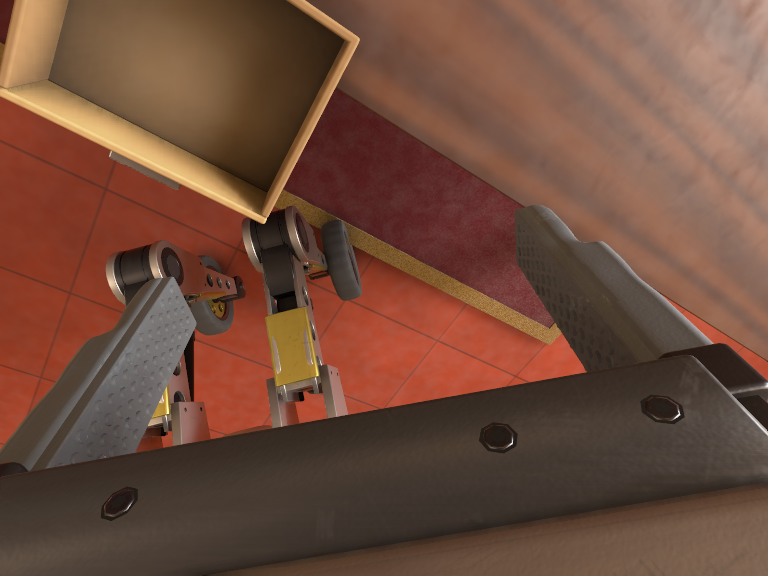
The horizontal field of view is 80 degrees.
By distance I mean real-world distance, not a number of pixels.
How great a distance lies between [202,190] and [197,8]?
0.123 meters

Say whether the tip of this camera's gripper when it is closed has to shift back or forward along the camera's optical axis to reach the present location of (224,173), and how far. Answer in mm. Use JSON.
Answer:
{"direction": "forward", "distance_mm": 218}

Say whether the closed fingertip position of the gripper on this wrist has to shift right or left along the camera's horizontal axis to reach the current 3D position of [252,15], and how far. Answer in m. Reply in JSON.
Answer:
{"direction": "left", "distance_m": 0.080}

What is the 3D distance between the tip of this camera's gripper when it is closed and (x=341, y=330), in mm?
1289

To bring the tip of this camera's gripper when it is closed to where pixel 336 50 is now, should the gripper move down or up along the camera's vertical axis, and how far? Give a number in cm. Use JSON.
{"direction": "up", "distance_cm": 16.8}

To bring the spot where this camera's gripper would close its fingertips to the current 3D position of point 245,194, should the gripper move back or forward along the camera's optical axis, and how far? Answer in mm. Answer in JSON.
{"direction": "forward", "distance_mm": 208}

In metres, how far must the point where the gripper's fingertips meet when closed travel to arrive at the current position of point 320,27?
0.255

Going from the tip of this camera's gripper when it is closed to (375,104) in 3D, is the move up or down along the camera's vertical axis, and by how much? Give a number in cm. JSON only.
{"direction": "up", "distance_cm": 14.0}

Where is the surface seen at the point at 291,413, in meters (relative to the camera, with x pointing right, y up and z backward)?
(-0.150, -0.203, -0.743)

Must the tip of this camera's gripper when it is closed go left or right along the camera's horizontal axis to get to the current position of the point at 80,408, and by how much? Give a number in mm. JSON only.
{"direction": "left", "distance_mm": 54}

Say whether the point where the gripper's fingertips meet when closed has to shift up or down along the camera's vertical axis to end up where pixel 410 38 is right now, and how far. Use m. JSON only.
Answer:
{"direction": "up", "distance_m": 0.182}

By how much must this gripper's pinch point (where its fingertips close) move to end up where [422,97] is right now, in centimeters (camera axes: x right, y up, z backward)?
(4.3, 14.6, -21.6)

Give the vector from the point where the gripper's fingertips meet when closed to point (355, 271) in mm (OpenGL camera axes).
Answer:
(-65, 38, -1093)

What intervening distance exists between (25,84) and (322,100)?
0.645ft

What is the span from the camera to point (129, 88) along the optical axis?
336 mm

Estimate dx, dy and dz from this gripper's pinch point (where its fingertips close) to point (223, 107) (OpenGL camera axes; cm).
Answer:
(-11.0, 13.1, -19.7)

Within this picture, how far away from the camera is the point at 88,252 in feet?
3.981

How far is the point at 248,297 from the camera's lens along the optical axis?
1333 millimetres

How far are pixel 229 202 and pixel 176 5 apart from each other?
5.33 inches

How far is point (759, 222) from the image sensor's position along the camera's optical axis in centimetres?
46.3
